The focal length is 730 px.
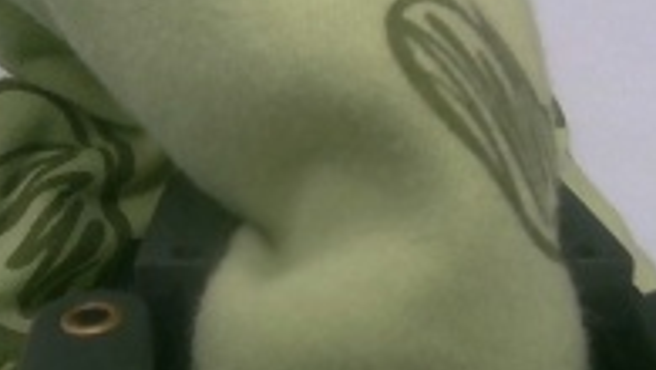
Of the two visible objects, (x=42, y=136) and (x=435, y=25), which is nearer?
(x=435, y=25)

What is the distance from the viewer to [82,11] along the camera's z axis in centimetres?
6.6

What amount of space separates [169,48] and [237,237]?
2.3 cm

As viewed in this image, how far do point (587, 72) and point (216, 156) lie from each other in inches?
5.86

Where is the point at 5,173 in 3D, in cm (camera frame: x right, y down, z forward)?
(-4.1, -0.2, 9.0)

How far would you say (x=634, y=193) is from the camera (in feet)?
0.565

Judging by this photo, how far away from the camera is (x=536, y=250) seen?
0.222 feet

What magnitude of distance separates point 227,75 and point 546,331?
0.036 m

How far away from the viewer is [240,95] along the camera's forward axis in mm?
63

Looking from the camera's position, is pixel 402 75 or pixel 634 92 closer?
pixel 402 75

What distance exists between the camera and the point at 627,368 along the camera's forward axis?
0.237ft

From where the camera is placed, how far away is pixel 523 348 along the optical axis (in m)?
0.065

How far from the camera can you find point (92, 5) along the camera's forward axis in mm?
65

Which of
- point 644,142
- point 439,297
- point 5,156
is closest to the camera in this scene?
point 439,297

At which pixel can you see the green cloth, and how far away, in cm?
(243,55), 6.1 cm

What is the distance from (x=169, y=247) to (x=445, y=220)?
0.031 metres

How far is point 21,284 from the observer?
0.090 m

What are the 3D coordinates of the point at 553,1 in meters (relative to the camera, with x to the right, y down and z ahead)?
(0.064, -0.052, 0.209)
